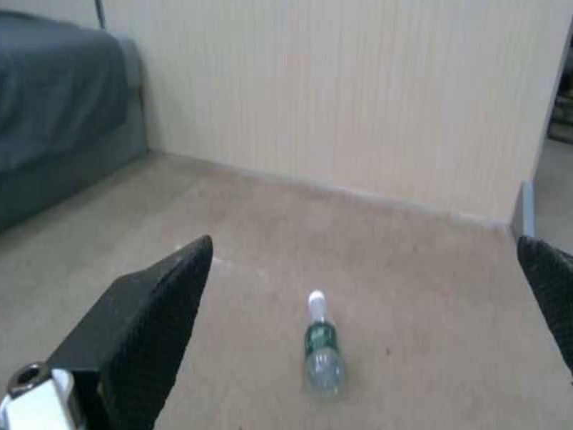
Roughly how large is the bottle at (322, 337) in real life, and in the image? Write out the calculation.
Real span ≈ 16.0 cm
Opposite edges: (322, 292), (324, 392)
Span in the image = sqrt((324 - 322)^2 + (392 - 292)^2) = 100 px
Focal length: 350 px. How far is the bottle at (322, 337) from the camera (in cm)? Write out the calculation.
Distance from the camera = focal length * real span / span in the image = 350 * 16.0 / 100 = 56.0 cm
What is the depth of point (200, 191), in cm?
108.0
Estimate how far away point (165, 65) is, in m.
1.150
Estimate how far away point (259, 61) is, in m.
1.068
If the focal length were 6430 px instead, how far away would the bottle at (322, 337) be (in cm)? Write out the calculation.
Distance from the camera = focal length * real span / span in the image = 6430 * 16.0 / 100 = 1028.8 cm
